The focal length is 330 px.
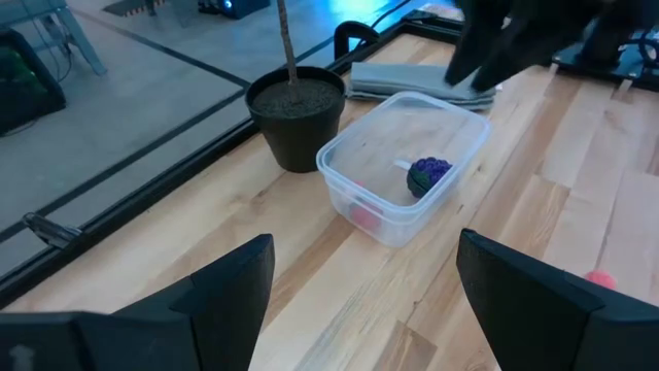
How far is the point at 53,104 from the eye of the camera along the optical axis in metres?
2.213

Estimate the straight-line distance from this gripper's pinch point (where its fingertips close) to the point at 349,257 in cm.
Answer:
24.7

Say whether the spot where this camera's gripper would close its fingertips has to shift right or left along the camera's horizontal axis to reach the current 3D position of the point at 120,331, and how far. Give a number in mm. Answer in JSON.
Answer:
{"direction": "left", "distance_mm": 37}

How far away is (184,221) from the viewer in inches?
15.55

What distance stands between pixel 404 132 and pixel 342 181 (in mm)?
218

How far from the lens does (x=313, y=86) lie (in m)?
0.432

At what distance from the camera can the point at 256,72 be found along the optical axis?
2444mm

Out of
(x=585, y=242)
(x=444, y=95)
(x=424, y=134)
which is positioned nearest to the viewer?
(x=585, y=242)

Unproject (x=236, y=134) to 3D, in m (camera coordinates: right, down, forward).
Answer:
(-0.139, -0.078, 0.482)

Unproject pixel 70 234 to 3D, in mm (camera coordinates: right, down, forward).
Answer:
(-285, 50, 359)

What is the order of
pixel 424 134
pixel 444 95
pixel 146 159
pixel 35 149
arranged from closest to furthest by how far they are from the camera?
pixel 424 134
pixel 444 95
pixel 146 159
pixel 35 149

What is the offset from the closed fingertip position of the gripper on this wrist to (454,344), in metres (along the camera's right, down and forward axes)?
(0.095, 0.115, 0.176)

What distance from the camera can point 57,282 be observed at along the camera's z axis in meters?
0.346

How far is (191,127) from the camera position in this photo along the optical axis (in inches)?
79.24

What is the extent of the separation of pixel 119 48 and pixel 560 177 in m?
3.447

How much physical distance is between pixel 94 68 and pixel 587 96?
10.185ft

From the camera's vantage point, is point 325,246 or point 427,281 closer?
point 427,281

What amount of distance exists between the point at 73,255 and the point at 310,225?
10.29 inches

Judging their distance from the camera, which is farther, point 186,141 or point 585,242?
point 186,141

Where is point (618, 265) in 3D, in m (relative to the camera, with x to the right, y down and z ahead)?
(0.283, 0.076, 0.327)

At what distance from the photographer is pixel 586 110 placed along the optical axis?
502 millimetres

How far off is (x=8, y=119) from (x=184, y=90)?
105.4 cm

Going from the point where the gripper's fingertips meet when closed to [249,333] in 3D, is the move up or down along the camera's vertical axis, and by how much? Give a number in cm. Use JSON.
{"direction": "down", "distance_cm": 1.8}

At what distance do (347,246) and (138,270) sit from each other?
224 millimetres

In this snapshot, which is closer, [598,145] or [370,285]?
[370,285]

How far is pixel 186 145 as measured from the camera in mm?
1885

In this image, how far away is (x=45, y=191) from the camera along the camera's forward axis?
1.705 m
